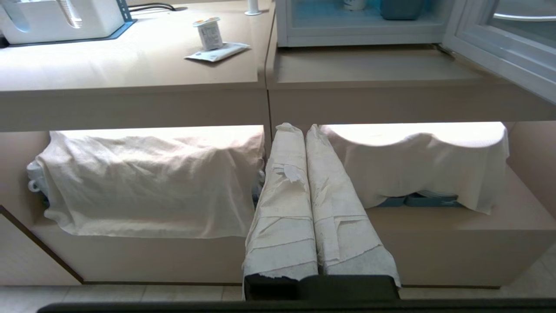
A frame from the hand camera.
Depth estimate for the surface at (177,54), please. (Unit: mm) Answer in JSON.
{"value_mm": 663}
The surface at (430,128) or the surface at (88,246), which one's closer? Answer in JSON.
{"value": "surface at (430,128)"}
What's the depth to the surface at (515,134) (mm)? Answer in JSON.
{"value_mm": 985}
